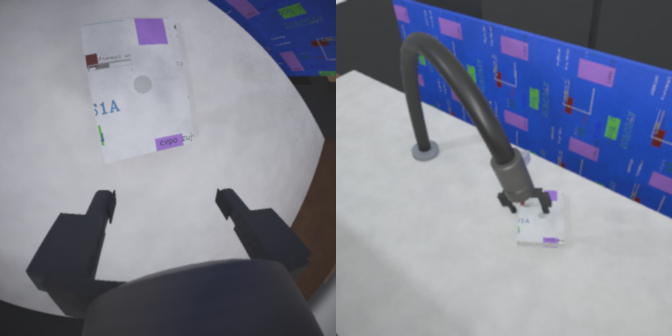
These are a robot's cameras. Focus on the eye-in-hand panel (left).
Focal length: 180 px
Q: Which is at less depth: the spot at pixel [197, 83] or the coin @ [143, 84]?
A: The coin @ [143, 84], I think.
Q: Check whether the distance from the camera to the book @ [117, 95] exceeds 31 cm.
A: no
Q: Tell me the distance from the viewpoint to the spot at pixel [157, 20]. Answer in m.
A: Around 0.175 m.
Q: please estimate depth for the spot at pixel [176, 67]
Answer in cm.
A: Approximately 20.3 cm.
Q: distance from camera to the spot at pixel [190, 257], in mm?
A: 343 mm.
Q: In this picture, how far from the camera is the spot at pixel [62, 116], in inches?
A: It's about 7.3 in away.
